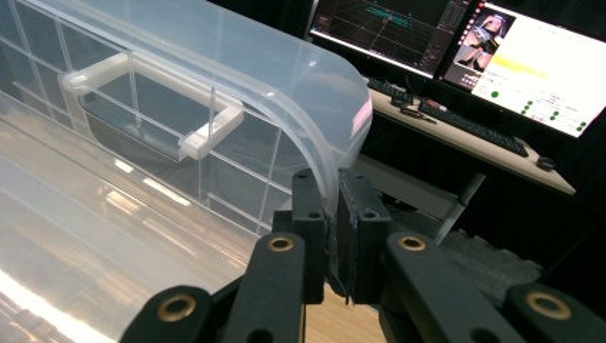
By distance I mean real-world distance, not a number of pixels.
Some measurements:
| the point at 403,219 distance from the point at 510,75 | 1.01 m |
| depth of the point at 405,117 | 1.06 m |
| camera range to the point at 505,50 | 1.26 m |
